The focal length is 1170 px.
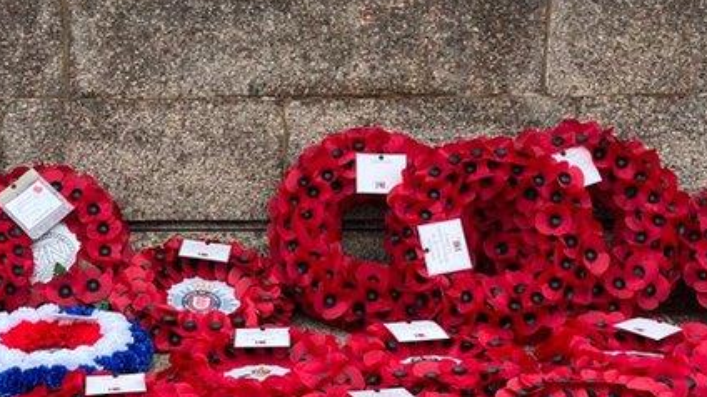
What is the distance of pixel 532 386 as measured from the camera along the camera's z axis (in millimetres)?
3191

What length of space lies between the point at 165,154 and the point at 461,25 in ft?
3.73

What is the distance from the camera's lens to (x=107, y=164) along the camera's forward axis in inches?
162

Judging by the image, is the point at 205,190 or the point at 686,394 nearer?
the point at 686,394

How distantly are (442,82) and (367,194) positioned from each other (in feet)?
1.69

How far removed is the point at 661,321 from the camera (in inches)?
155

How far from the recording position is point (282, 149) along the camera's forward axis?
418 centimetres

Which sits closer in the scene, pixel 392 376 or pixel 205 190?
pixel 392 376

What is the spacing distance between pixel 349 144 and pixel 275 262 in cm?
47

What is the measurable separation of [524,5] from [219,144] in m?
1.17

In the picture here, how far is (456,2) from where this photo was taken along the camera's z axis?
13.5 feet

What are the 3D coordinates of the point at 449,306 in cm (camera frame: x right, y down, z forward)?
(30, 34, 375)

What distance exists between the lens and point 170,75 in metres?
4.06

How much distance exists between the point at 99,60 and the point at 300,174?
0.82 meters

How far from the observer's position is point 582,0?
4150mm

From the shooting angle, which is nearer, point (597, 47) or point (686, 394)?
point (686, 394)

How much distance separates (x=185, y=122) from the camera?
13.5ft

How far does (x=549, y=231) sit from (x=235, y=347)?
1059 mm

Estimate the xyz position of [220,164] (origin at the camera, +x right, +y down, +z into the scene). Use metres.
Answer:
(-0.48, -0.12, 4.16)

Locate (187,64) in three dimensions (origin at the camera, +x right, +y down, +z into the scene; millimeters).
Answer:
(-583, -472, 4059)

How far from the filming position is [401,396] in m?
3.09
